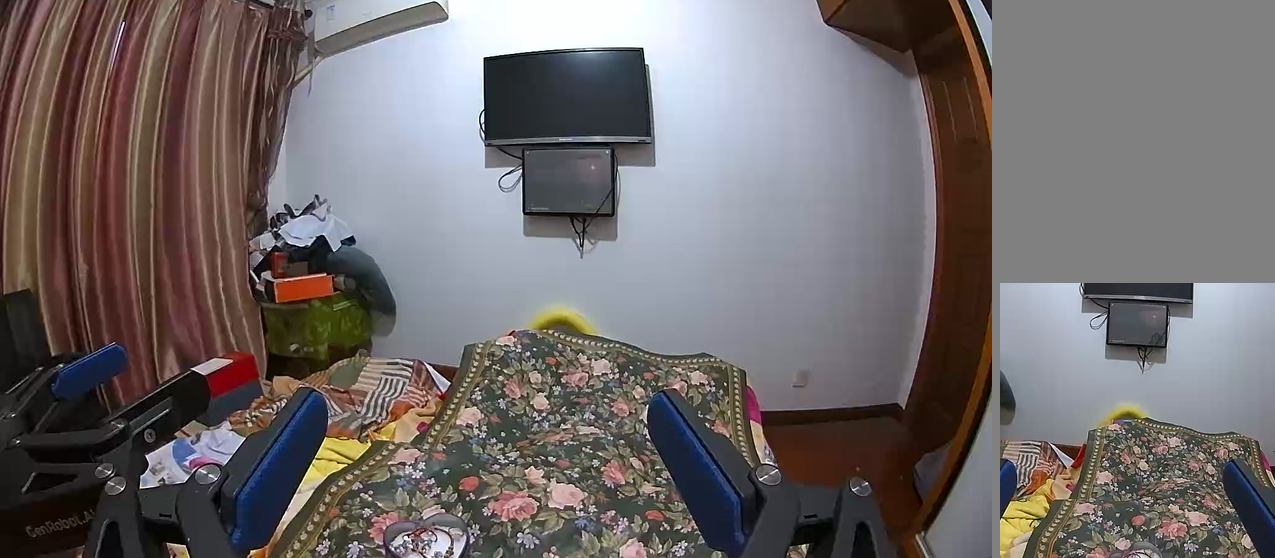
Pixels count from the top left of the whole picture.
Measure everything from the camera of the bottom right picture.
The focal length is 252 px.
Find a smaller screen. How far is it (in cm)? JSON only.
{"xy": [1137, 325], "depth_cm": 160.6}
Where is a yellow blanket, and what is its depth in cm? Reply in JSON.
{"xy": [1026, 514], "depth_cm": 55.0}
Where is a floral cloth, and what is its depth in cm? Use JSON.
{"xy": [1160, 494], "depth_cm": 63.5}
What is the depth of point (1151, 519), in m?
0.483
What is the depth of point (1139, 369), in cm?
173.2
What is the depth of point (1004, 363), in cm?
178.3
